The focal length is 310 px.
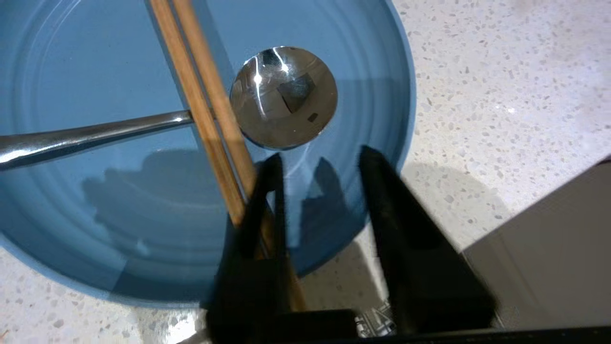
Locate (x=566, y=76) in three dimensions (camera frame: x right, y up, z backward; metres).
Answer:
(0.160, 0.060, -0.187)

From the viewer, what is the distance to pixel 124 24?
0.547 ft

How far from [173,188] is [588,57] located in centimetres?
25.8

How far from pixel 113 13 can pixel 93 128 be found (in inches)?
2.63

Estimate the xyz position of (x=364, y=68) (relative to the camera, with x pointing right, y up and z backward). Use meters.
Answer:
(0.033, 0.057, -0.167)

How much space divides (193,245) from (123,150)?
2.36 inches

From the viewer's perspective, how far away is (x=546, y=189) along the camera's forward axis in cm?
17.4

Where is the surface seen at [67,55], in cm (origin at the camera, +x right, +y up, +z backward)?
(-12.3, 6.2, -16.1)

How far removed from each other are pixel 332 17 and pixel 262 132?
0.252 feet

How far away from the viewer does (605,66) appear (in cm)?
19.0

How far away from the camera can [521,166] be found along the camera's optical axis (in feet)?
0.577

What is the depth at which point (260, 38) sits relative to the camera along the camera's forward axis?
0.565 feet

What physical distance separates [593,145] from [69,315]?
294mm

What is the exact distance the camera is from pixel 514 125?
0.591 ft

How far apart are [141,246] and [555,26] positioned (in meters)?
0.272

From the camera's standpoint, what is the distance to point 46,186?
14.4 centimetres

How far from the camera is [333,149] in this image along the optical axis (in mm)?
162

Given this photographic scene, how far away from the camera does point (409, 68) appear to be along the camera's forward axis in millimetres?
150
